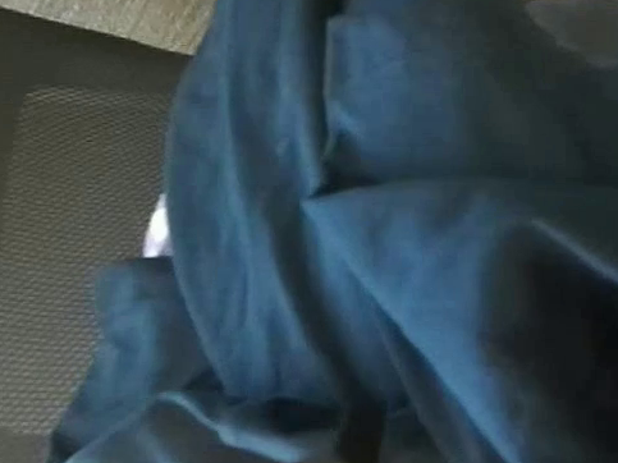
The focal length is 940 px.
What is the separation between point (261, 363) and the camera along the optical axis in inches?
11.79

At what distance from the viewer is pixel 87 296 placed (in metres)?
0.406

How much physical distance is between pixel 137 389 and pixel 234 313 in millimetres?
46

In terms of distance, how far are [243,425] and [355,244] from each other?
7.8 cm

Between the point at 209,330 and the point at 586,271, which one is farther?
the point at 209,330

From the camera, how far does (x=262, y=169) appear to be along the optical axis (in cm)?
31.7

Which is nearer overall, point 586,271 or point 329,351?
point 586,271

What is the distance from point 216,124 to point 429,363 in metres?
0.164

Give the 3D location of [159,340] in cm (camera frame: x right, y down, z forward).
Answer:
(-5.1, 3.8, 33.6)

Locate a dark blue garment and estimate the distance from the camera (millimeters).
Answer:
[529, 113], 229 millimeters

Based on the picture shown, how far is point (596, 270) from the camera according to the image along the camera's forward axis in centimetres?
19.2

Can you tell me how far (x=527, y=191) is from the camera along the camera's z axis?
20.6 centimetres

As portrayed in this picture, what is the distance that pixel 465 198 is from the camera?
211 mm

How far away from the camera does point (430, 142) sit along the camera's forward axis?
0.793 feet

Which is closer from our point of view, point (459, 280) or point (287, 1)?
point (459, 280)

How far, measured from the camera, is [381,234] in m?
0.224

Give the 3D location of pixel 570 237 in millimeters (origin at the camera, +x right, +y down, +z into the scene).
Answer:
(55, 1, 194)

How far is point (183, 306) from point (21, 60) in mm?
197
